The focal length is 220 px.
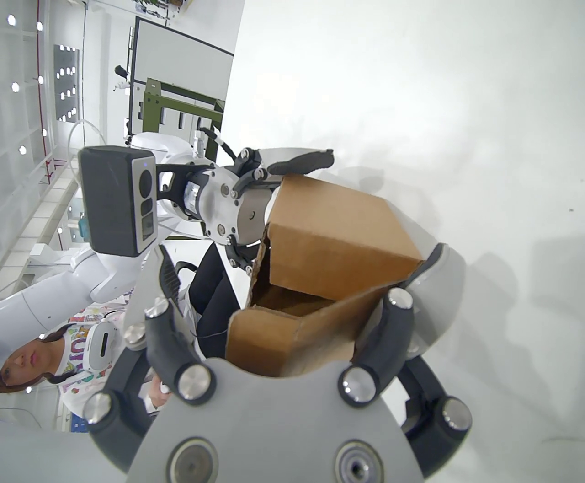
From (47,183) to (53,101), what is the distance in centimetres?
192.7

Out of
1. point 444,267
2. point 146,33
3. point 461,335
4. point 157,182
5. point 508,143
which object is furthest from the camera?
point 146,33

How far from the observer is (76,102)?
4770 millimetres

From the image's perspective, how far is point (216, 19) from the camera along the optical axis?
8.090 feet

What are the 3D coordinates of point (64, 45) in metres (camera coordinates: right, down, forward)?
(-4.789, -4.064, 4.241)

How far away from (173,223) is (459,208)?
35.6 cm

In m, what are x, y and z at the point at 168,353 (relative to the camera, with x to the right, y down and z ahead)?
(-0.035, 0.037, 0.065)

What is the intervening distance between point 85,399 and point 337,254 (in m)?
0.993

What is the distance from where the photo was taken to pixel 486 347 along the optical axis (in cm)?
11.8

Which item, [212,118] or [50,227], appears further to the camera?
[50,227]

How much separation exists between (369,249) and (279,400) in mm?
68

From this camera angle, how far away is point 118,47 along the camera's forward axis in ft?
14.345

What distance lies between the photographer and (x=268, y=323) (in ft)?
0.230

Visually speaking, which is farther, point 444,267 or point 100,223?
point 100,223

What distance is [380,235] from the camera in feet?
0.362

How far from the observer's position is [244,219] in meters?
0.198

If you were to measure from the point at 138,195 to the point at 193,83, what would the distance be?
151.0 cm

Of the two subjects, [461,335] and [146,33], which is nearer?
[461,335]

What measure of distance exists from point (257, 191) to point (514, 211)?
6.78 inches

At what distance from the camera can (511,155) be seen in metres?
0.109

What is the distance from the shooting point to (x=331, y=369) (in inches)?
2.47

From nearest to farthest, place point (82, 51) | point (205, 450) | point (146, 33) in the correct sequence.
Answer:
point (205, 450), point (146, 33), point (82, 51)

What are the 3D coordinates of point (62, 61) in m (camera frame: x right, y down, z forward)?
(-4.895, -3.779, 4.366)
